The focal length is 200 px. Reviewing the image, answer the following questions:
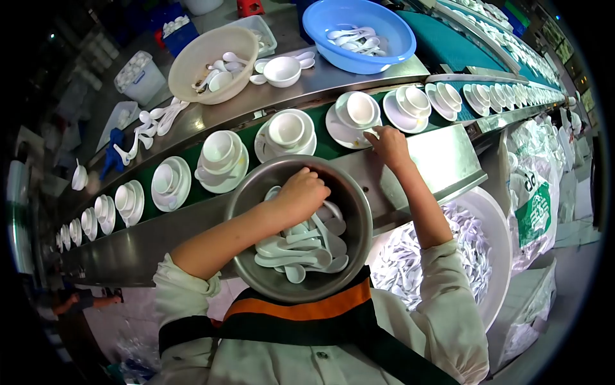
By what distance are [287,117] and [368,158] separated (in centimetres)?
22.3

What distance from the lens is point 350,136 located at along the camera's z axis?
474 mm

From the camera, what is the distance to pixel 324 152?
0.50 m

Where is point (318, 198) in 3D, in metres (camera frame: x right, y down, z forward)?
(0.019, 0.025, 0.298)

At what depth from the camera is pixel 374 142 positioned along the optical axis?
0.40 meters

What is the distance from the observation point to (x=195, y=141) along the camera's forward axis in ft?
1.66

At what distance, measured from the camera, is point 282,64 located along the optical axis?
474 millimetres

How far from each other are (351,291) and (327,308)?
45mm

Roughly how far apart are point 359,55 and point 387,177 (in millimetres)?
320

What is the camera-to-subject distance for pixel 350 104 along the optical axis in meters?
0.43

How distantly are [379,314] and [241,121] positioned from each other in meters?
0.53

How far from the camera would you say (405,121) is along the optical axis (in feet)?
1.59

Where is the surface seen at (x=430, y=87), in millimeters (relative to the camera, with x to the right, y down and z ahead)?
(413, -311, 502)

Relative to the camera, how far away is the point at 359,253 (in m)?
0.30

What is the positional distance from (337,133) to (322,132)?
0.158 ft

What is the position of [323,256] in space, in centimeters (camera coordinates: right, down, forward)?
(3.1, 13.2, 33.4)

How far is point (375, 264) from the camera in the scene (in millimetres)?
740
